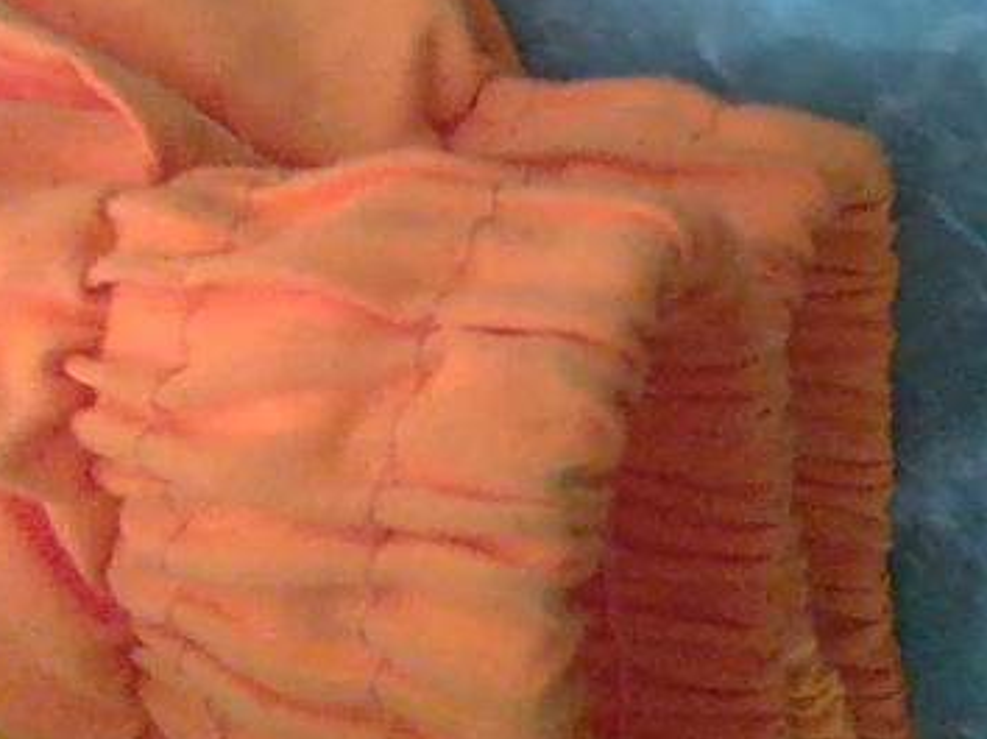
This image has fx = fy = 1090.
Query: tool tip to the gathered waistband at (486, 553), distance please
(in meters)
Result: 0.032 meters
